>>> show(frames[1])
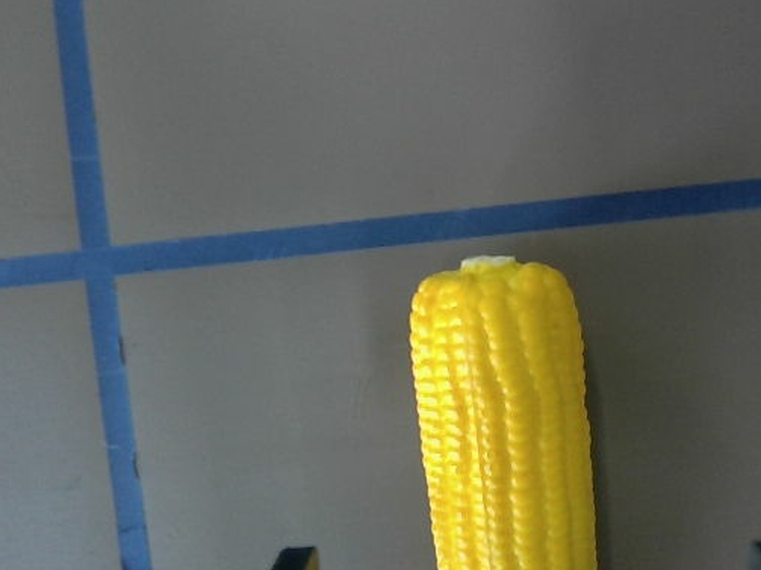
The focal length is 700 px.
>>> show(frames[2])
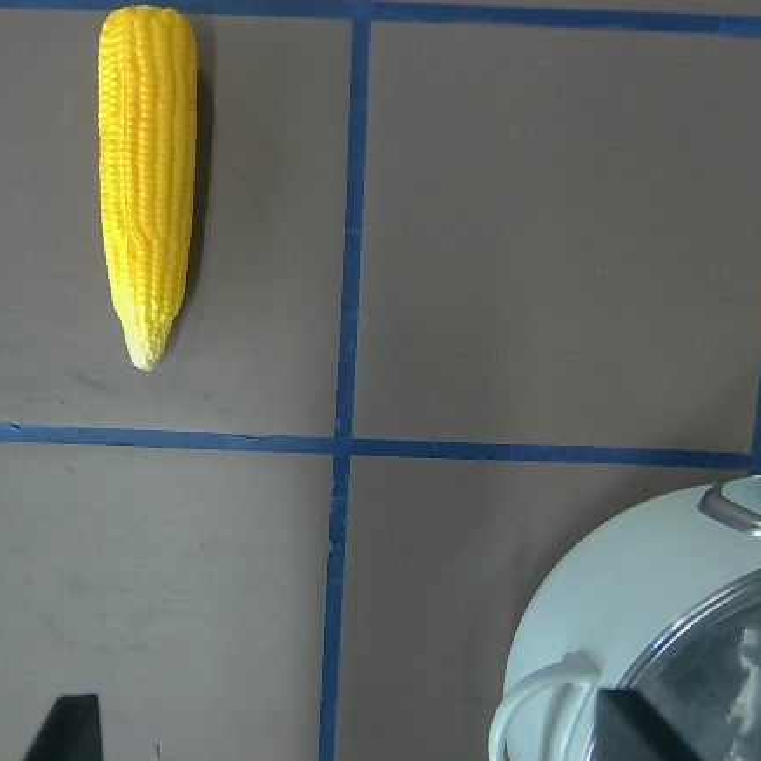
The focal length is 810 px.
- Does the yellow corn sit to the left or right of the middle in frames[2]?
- left
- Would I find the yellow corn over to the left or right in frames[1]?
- right
